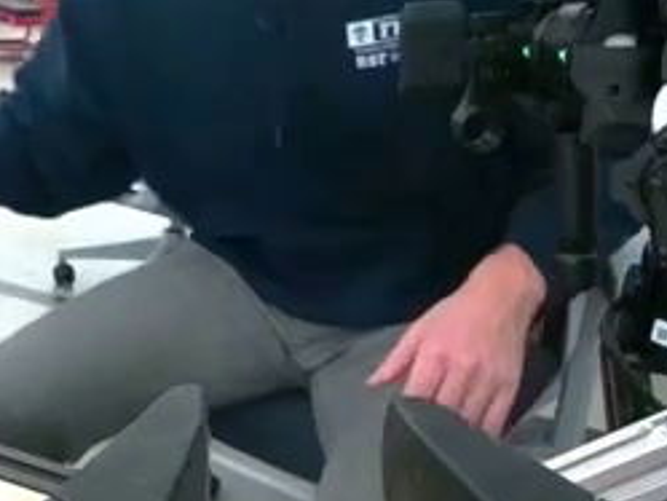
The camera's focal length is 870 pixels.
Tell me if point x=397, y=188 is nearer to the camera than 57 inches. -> yes
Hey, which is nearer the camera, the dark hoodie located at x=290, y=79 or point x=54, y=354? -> the dark hoodie located at x=290, y=79
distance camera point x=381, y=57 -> 28.9 inches
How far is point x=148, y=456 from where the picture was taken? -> 3.2 inches
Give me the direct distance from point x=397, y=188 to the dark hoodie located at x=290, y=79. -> 5.7 inches
